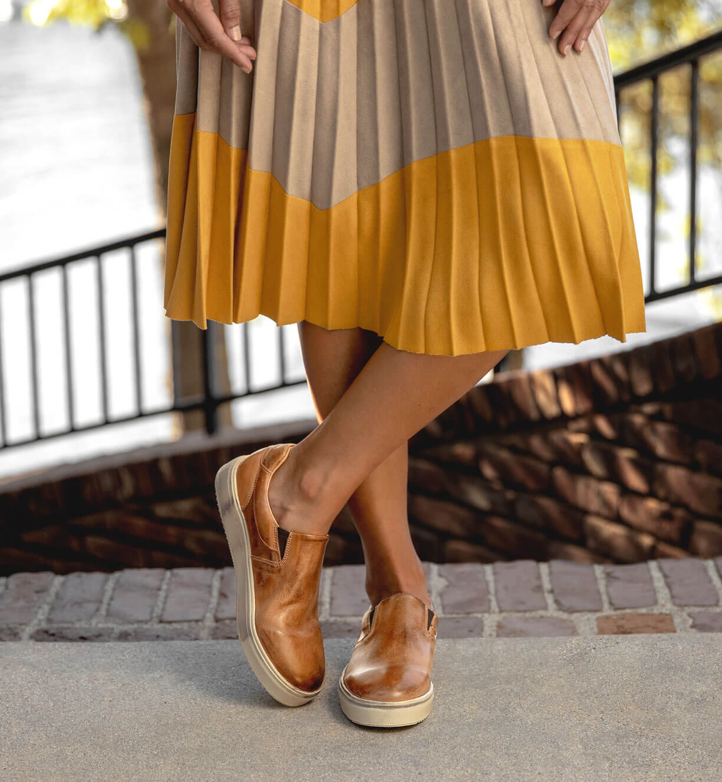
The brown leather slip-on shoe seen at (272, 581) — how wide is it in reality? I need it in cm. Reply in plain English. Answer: Width-wise, the brown leather slip-on shoe seen at (272, 581) comes in at 9.8 centimetres.
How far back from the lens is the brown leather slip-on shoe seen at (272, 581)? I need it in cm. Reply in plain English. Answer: The range from the camera to the brown leather slip-on shoe seen at (272, 581) is 148.2 centimetres.
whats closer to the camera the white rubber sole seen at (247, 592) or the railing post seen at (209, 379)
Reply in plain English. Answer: In the comparison between the white rubber sole seen at (247, 592) and the railing post seen at (209, 379), the closer to the camera is the white rubber sole.
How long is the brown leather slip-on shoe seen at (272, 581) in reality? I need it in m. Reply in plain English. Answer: The actual length of the brown leather slip-on shoe seen at (272, 581) is close to 0.295 metres.
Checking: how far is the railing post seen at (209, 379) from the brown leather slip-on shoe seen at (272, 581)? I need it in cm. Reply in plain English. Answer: The railing post seen at (209, 379) and the brown leather slip-on shoe seen at (272, 581) sit about 187.5 centimetres from each other.
